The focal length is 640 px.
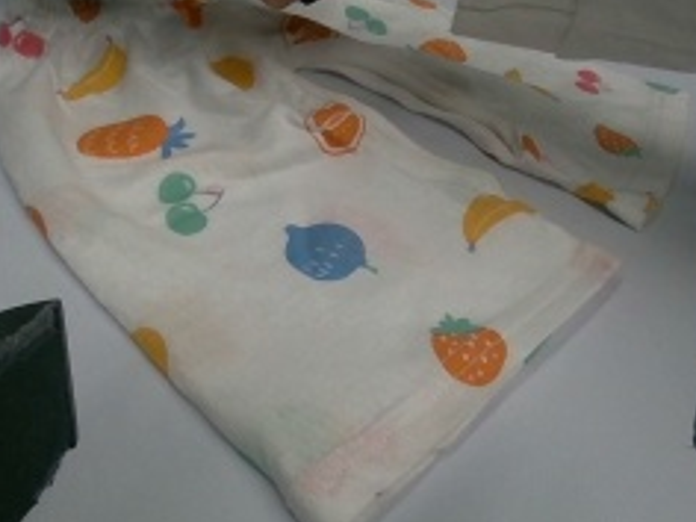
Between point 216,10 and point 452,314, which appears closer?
point 452,314

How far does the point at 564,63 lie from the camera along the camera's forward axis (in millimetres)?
386

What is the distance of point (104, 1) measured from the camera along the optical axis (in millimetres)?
313

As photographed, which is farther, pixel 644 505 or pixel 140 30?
pixel 140 30

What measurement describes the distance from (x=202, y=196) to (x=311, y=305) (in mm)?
63

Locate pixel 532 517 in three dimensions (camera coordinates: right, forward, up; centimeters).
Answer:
(4.8, 16.7, -6.8)

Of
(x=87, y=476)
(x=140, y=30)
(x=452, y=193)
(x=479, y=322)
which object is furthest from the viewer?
(x=140, y=30)

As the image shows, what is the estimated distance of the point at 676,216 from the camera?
289 millimetres

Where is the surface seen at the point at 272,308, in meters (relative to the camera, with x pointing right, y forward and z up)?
(-0.024, 0.199, -0.015)

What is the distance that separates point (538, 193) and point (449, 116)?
56 millimetres

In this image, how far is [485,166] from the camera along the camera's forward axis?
287 millimetres

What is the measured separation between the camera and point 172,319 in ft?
0.615

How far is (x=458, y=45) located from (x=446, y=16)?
0.044 m

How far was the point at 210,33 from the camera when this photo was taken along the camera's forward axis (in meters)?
0.307

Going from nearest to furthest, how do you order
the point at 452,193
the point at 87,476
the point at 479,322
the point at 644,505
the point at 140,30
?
the point at 87,476 < the point at 644,505 < the point at 479,322 < the point at 452,193 < the point at 140,30

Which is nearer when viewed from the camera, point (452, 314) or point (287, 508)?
point (287, 508)

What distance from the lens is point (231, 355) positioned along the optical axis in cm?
18.2

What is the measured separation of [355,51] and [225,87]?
77 mm

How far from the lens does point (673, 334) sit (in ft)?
0.760

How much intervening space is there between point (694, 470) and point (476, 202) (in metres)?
0.121

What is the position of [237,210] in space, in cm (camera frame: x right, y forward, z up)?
(-4.0, 23.0, 1.8)

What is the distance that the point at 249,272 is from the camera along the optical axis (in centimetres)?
20.8

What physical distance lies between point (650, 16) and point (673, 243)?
0.092 meters
